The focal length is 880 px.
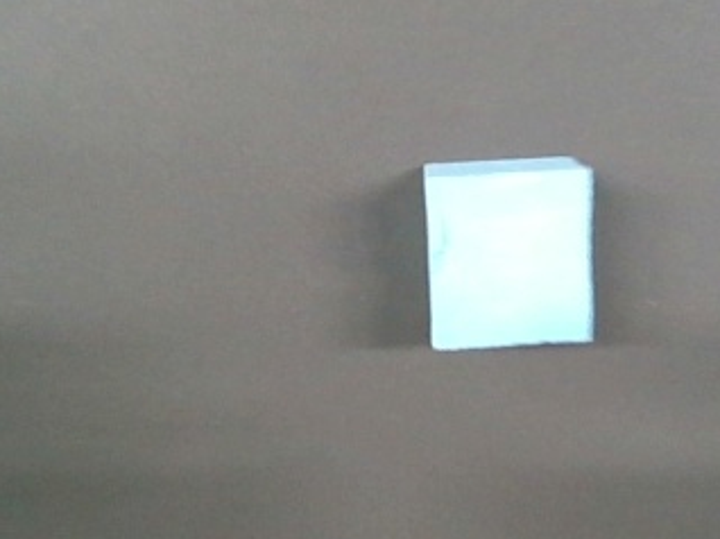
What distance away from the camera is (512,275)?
1.003ft

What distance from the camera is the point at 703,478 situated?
14.96 inches

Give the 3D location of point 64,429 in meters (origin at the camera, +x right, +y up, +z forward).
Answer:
(-0.126, -0.069, 0.387)

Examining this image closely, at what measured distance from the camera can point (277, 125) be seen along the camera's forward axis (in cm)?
35.6

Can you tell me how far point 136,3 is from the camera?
1.143 feet

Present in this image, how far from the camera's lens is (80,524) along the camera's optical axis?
39.7 cm

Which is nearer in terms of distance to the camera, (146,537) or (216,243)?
(216,243)

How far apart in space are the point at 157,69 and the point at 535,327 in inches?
7.03

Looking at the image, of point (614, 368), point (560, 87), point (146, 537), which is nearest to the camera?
point (560, 87)

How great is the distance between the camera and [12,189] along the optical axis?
36.6 centimetres

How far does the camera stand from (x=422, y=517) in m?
0.389

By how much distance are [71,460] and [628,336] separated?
0.247 metres

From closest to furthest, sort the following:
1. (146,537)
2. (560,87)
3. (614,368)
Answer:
(560,87) < (614,368) < (146,537)

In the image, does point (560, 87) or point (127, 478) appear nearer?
point (560, 87)

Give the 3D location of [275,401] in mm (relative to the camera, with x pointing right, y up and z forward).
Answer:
(-36, -57, 381)

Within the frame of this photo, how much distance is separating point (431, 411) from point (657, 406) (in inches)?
3.92

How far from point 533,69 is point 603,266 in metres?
0.087

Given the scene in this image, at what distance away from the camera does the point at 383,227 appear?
0.363 meters

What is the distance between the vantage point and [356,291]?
36.9cm

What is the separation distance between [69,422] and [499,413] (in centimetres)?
18.5

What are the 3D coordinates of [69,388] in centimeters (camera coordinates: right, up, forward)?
(-12.3, -5.1, 38.3)

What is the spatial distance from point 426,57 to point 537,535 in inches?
8.48
